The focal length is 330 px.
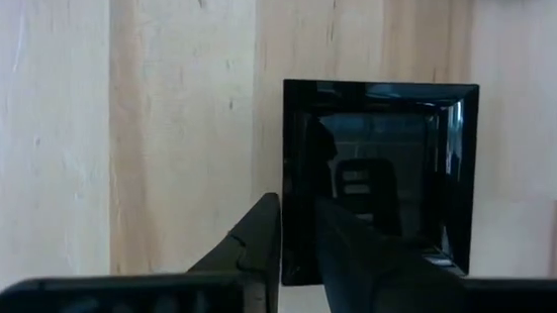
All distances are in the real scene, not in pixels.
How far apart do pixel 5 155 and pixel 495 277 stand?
0.180 meters

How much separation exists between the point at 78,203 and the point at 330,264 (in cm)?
8.1

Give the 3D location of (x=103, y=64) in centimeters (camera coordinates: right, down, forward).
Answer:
(-5.5, -2.9, 10.1)

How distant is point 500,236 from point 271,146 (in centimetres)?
9.7

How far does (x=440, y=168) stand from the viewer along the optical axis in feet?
0.353

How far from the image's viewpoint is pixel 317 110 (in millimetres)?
100

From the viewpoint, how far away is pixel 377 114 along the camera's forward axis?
0.338 ft

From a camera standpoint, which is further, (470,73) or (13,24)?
(470,73)

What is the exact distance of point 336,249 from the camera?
0.270 feet

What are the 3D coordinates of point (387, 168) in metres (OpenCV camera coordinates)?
(0.035, 0.004, 0.107)

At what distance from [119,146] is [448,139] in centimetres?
10.6

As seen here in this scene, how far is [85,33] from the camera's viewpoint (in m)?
0.099

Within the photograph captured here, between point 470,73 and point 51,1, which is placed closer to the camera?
point 51,1

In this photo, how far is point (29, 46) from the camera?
0.319 ft

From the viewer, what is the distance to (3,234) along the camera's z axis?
0.101m

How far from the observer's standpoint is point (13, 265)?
0.103 meters
